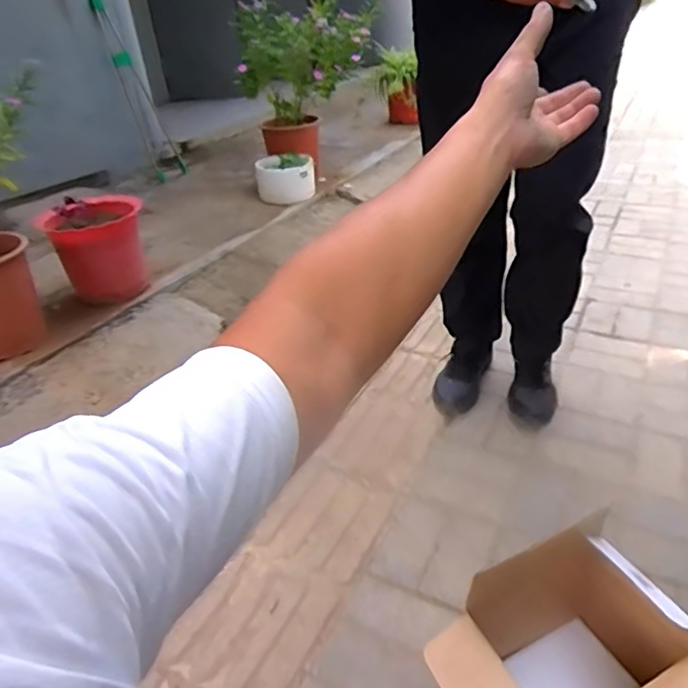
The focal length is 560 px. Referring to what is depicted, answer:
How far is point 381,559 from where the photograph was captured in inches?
40.12

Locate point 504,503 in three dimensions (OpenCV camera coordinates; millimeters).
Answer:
(316, 315, 1098)

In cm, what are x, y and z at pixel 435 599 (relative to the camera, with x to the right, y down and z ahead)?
(15.6, 43.7, 95.2)

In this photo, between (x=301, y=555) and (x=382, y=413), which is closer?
(x=301, y=555)

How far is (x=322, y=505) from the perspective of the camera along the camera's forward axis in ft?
3.745

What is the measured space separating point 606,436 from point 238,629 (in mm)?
873

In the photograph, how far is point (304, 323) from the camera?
31.3 cm

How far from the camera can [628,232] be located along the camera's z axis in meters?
2.097

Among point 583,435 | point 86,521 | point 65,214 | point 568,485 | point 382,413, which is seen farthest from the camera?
point 65,214

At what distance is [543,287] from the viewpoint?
118.6 cm

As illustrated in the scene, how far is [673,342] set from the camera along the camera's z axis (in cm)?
154.0

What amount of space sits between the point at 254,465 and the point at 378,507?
0.910 metres

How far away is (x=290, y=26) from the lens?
7.408 feet

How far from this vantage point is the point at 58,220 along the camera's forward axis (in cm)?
168.3

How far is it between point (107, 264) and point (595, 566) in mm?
1564

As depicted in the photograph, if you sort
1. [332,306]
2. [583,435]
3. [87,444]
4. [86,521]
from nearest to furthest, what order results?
[86,521], [87,444], [332,306], [583,435]

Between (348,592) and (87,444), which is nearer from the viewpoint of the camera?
(87,444)

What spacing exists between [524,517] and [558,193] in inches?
24.61

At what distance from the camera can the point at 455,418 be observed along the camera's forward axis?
1.332 m

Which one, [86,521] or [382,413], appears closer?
[86,521]

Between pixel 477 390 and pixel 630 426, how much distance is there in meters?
0.350

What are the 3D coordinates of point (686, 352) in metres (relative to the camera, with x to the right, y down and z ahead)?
(0.917, 0.022, 1.490)

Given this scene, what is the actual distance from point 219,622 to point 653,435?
3.265 ft
